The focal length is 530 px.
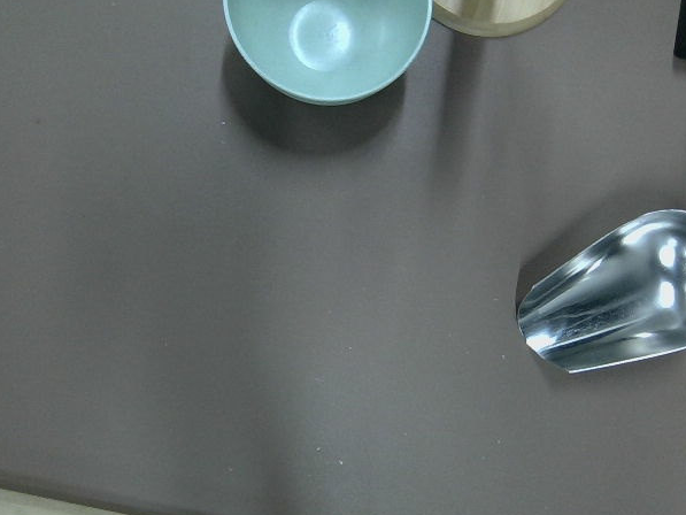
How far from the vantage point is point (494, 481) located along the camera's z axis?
0.393 m

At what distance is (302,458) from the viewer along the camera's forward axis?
1.264 ft

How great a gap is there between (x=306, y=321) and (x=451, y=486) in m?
0.163

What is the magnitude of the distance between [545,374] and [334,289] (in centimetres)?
17.1

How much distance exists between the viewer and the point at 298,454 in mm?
385

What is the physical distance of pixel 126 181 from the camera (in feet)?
1.262

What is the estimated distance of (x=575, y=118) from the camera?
407mm

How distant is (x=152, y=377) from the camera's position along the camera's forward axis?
0.381 metres

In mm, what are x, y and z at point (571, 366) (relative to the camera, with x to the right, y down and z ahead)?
(167, 79, 386)

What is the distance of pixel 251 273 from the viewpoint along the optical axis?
1.272 ft

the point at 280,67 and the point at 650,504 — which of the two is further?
the point at 650,504

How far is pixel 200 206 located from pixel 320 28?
0.157 metres

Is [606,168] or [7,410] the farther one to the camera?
[606,168]

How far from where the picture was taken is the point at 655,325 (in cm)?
38.3

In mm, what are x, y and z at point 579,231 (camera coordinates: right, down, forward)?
(180, -20, 404)

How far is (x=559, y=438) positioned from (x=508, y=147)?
0.222 meters

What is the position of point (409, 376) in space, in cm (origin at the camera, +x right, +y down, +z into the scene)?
(4.9, 8.8, 39.2)

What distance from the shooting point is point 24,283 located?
0.378 metres

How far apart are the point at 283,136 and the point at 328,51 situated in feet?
0.230

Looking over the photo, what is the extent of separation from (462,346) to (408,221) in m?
0.102

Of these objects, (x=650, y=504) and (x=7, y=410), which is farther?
(x=650, y=504)
